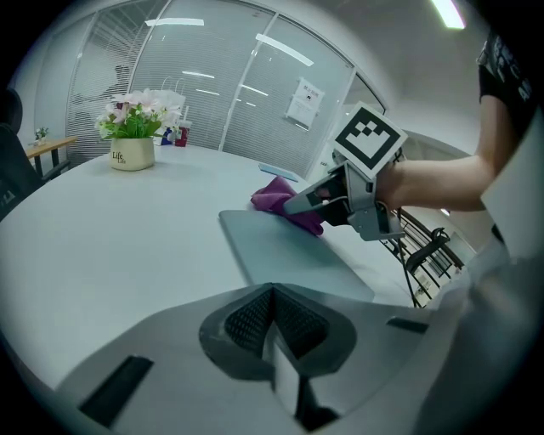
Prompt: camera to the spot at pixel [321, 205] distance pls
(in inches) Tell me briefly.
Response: Approximately 7 inches.

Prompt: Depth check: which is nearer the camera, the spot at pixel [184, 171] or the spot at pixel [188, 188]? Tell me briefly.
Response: I'd say the spot at pixel [188, 188].

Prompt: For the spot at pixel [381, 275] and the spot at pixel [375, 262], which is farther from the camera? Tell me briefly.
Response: The spot at pixel [375, 262], it's more distant.

